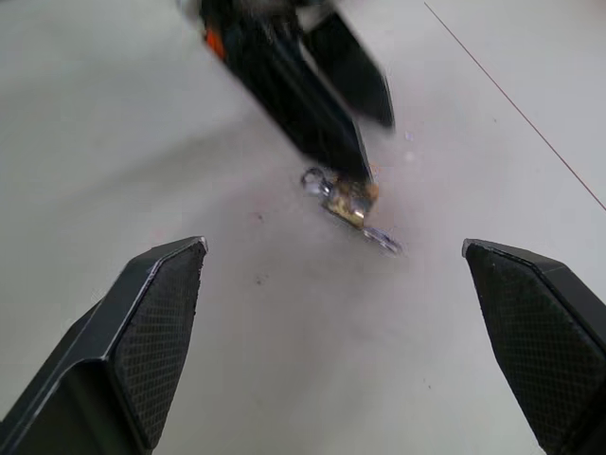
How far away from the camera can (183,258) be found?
8.5 centimetres

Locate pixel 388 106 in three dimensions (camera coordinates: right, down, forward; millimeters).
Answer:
(49, -65, 202)

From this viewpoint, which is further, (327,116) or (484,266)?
(327,116)

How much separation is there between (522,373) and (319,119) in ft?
0.36

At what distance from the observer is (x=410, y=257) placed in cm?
19.0

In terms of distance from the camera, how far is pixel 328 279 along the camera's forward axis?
7.05 inches

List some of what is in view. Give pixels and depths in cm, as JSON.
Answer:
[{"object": "key", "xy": [378, 237], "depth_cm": 19.3}]

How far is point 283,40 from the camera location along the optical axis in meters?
0.14

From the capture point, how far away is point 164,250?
0.272 ft

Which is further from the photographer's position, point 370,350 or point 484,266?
point 370,350

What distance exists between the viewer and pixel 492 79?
0.27 metres

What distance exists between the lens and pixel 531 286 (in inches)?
2.85

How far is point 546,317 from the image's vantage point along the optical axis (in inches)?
2.69

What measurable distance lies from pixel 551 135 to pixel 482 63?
0.07 metres

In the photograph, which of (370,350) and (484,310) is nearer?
(484,310)

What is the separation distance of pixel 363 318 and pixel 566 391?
108 millimetres

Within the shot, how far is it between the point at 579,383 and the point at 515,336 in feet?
0.06

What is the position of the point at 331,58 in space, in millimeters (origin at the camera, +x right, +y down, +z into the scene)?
(17, -84, 186)
